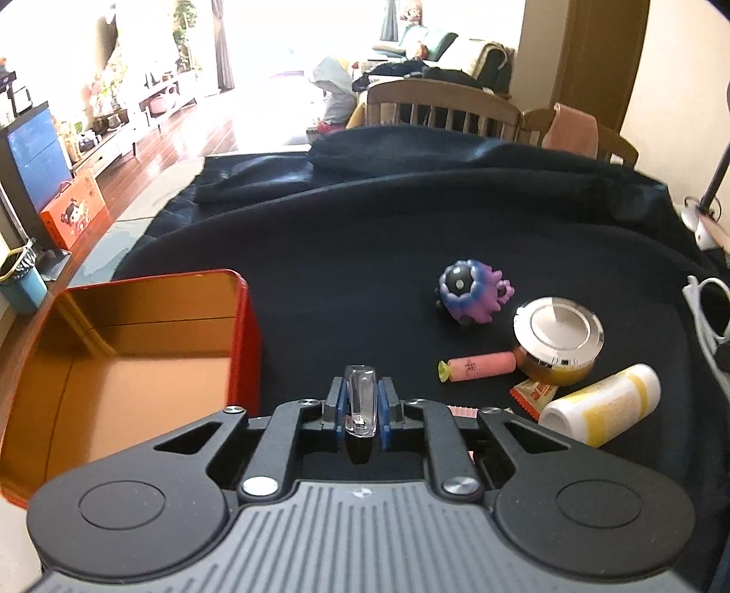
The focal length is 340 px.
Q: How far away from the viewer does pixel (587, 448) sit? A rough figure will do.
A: 6 cm.
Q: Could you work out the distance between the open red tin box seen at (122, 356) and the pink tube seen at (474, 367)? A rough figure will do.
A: 29 cm.
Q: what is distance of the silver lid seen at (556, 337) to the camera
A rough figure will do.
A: 22 cm.
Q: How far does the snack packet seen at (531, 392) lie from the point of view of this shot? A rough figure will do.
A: 23 cm.
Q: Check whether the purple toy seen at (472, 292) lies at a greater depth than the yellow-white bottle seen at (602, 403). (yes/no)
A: Yes.
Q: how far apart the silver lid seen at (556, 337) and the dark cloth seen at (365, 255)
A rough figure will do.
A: 19 cm.
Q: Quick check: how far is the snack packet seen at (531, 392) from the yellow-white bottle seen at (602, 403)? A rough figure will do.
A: 6 cm.
